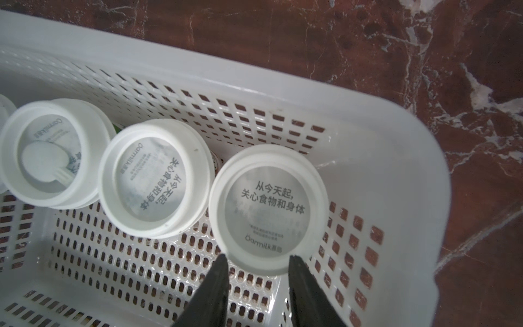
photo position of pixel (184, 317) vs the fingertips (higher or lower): Lower
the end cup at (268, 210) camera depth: 4 inches
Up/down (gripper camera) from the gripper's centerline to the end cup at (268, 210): Up
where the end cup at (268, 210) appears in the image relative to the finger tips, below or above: Above
